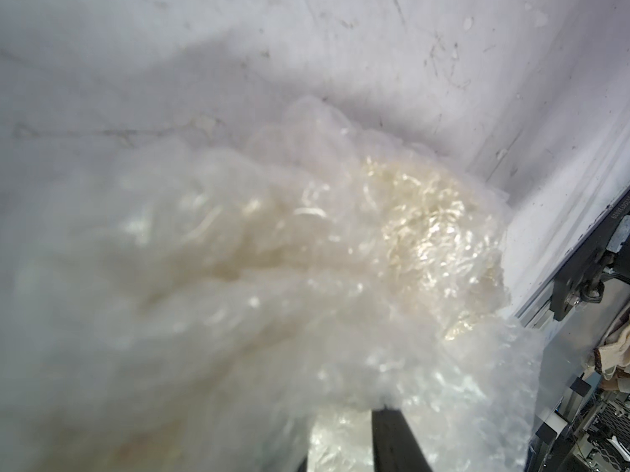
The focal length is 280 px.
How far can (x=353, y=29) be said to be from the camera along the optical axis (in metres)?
0.07

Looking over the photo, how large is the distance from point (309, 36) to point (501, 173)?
4.07 inches

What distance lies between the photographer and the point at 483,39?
8.7 centimetres

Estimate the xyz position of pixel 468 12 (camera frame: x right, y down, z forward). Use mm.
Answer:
(46, -63, 80)

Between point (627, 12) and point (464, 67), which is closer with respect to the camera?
point (464, 67)

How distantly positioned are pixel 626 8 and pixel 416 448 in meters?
0.20

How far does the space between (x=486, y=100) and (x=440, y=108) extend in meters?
0.03

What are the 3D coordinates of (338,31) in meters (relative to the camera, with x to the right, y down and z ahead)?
(0.006, -0.046, 0.067)

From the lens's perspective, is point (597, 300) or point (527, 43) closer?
point (527, 43)

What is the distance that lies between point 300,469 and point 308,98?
8.3 cm

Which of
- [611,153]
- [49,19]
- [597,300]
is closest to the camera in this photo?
[49,19]

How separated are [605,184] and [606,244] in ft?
0.29

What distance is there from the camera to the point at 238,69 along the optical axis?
0.202 feet

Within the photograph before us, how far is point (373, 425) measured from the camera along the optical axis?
2.94 inches

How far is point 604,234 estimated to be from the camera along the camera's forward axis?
23.3cm

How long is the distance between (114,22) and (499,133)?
0.12m

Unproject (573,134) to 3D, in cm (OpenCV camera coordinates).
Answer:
(14.1, -5.2, 13.8)

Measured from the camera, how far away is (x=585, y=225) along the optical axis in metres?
0.21

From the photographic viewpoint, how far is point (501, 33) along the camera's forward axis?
89 mm

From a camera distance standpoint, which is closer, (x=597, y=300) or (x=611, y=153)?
(x=611, y=153)

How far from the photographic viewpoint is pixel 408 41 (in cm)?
7.5

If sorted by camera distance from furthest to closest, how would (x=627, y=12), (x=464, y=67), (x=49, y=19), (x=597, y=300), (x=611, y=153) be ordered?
(x=597, y=300) > (x=611, y=153) > (x=627, y=12) > (x=464, y=67) > (x=49, y=19)

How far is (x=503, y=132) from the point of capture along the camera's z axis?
10.9 cm
